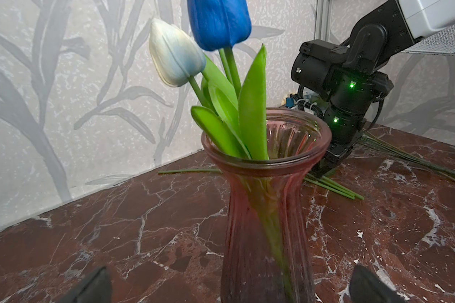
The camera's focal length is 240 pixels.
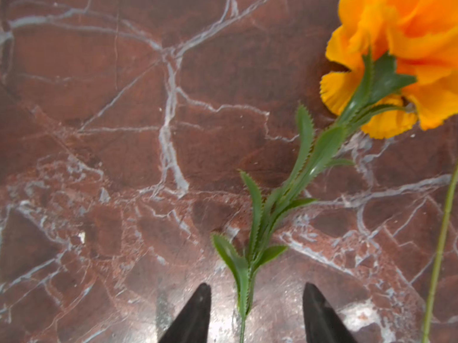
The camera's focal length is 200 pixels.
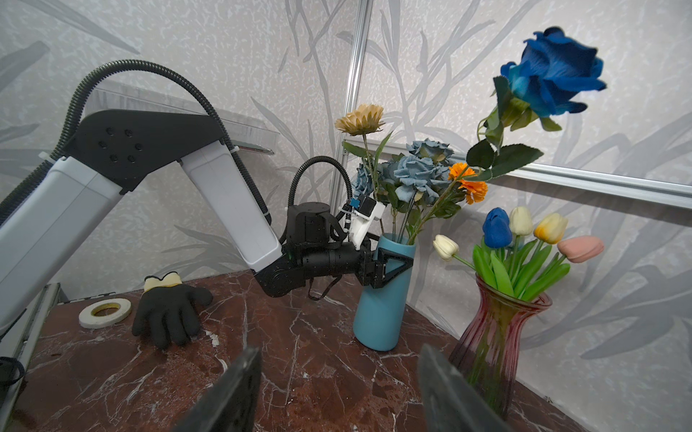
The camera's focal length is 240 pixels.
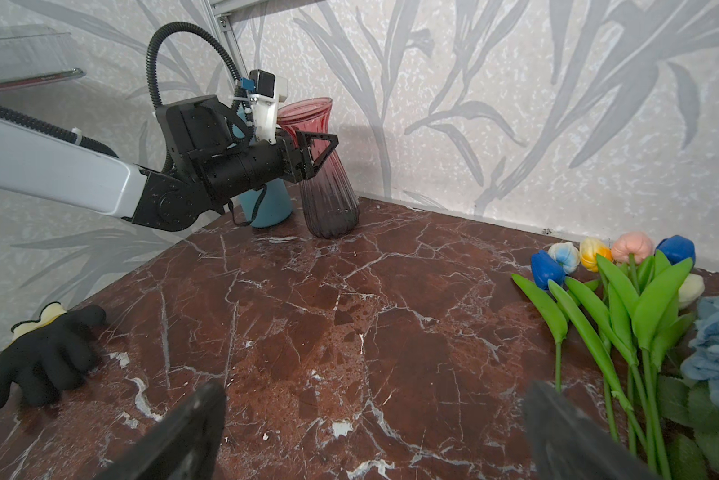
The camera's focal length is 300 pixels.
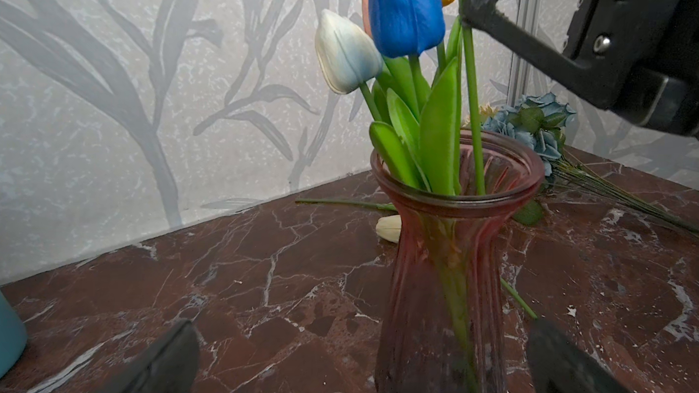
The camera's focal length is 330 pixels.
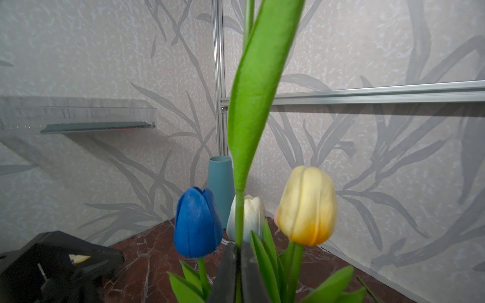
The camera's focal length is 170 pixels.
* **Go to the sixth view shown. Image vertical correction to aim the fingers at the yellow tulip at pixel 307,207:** up
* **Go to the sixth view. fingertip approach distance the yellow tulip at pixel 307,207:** 0.010 m
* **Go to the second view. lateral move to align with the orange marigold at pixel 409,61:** right: 0.065 m
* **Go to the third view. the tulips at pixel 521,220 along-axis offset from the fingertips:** 0.275 m
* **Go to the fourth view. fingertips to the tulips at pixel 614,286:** 0.352 m
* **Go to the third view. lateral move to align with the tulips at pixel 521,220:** right: 0.283 m
